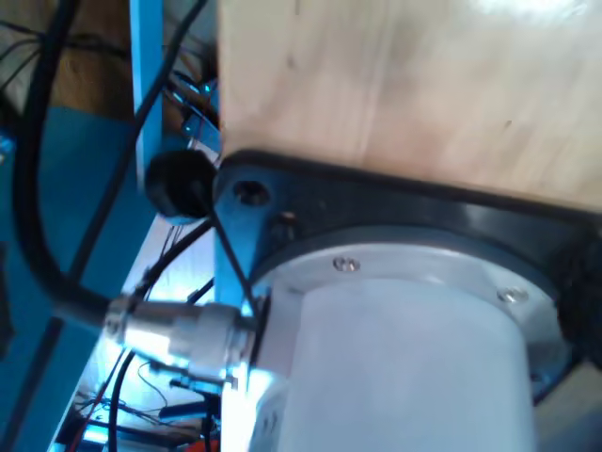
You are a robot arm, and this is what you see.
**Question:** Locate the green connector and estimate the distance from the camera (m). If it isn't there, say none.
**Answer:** none

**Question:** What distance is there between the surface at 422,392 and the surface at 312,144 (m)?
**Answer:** about 0.077 meters

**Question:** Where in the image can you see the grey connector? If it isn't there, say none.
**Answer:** 183,330

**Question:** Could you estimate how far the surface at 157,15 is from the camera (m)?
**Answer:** about 1.033 meters

